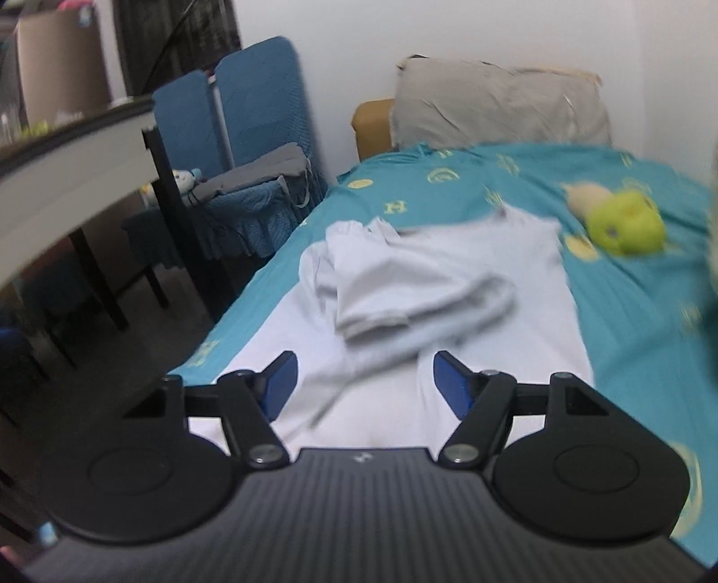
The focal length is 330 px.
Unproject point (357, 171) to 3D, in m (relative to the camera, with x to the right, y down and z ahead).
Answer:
(-0.020, -0.314, 0.936)

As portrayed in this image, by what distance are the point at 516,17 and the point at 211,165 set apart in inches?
54.67

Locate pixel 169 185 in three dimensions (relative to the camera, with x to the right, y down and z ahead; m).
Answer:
(-0.491, -0.236, 0.713)

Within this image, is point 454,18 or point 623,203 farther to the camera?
point 454,18

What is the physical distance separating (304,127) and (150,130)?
0.67 metres

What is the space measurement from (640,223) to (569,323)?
9.02 inches

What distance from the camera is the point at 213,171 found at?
1.34 m

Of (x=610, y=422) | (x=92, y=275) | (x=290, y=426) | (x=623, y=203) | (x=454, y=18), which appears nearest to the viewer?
(x=610, y=422)

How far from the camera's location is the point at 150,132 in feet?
2.06

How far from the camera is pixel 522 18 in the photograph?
2.581 ft

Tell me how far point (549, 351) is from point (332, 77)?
4.051 ft

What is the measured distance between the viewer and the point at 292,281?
1.550ft

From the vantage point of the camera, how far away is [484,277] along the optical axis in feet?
1.00

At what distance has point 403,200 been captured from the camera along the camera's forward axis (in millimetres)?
655

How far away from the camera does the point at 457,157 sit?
834 millimetres

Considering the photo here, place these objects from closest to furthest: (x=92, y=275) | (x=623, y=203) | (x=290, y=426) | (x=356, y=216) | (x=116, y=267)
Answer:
(x=290, y=426)
(x=623, y=203)
(x=356, y=216)
(x=92, y=275)
(x=116, y=267)

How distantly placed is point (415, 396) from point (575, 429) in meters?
0.20

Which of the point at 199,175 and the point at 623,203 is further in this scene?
the point at 199,175

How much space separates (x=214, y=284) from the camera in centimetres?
88.8

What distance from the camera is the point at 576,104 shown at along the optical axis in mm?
749

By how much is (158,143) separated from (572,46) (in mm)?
1340

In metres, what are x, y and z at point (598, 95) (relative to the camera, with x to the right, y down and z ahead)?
(0.754, -0.592, 0.752)

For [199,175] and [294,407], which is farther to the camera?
[199,175]
